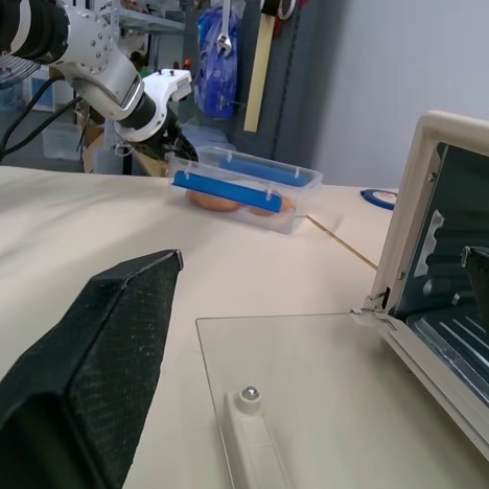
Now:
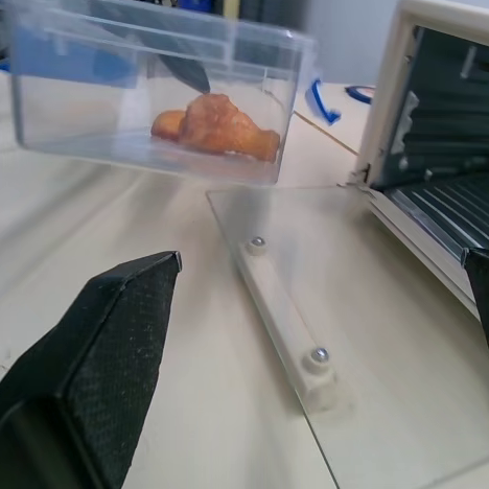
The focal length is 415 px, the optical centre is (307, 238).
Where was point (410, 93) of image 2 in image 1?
[435, 212]
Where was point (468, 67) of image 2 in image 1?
out of view
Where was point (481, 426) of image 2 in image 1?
out of view
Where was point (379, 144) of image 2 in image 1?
[400, 267]
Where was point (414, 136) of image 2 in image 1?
[439, 257]
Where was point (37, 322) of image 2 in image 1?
out of view
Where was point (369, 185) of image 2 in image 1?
[388, 311]
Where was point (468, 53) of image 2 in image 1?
out of view
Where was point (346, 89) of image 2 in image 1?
[361, 192]
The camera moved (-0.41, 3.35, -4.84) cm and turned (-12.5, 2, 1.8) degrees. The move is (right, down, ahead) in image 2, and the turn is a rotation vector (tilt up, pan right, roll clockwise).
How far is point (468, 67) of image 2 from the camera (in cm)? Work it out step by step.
In image 1: out of view, so can't triangulate
Depth ≈ 35.6 cm
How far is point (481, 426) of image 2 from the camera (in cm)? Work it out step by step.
In image 1: out of view, so can't triangulate
Depth ≈ 22.1 cm
